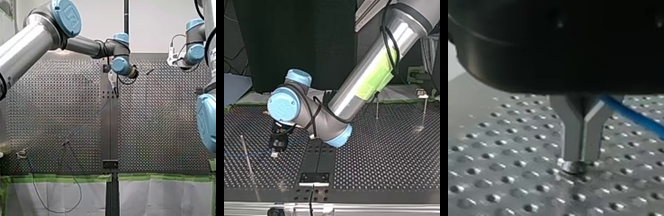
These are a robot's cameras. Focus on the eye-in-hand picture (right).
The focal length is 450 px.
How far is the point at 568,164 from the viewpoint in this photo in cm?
25.5

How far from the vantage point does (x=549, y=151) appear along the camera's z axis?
279 millimetres

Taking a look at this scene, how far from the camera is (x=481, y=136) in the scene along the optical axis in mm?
287

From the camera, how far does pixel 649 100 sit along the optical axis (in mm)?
389

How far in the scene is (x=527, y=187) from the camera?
0.778 feet

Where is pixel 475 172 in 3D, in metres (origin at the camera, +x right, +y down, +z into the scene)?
(-0.045, 0.036, 0.248)

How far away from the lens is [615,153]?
286mm

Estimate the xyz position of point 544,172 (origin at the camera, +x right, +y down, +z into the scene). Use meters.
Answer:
(-0.006, 0.037, 0.254)

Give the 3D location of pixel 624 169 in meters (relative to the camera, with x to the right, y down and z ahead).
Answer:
(0.041, 0.037, 0.269)

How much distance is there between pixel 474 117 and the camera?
1.030 feet

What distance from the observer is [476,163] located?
25.4cm

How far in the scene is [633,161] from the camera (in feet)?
0.909

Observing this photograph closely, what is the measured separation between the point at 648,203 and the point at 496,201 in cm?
8.0
